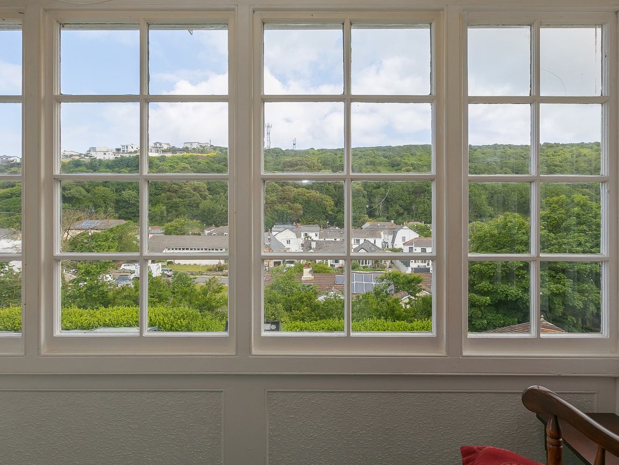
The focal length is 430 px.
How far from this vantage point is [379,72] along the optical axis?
1863mm

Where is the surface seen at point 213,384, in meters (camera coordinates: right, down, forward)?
(-0.40, 0.63, 1.84)

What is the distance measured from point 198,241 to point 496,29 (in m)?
1.60

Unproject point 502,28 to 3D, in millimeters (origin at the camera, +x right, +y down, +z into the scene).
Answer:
(844, -890, 1838)

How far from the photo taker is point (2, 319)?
6.34ft

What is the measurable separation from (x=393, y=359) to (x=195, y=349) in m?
0.84

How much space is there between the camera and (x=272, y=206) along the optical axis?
1.90 meters

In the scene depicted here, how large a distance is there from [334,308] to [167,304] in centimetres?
74

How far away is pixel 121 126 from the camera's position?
1.92 meters

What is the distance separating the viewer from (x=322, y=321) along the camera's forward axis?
191 centimetres

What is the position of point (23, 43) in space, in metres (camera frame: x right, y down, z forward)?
(-1.19, -0.79, 1.80)

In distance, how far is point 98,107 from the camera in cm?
192

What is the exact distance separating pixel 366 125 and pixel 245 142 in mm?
530

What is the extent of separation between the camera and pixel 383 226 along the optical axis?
74.2 inches

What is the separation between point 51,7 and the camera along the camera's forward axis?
1804 millimetres

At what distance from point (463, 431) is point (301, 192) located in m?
1.21

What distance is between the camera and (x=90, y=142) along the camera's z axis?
1.92 metres

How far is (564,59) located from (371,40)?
0.84m
